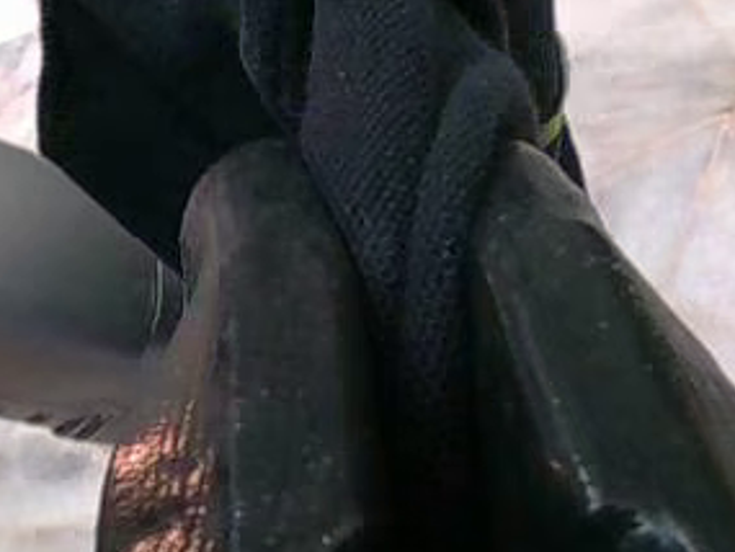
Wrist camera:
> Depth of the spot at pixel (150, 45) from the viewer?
That's 115 mm.
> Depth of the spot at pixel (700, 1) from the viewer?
That's 1069 mm.
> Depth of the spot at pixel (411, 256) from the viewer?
That's 69 mm.
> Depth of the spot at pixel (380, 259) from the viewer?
That's 69 mm.
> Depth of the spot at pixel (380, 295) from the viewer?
That's 68 mm.
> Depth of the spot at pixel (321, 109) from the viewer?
That's 79 mm.
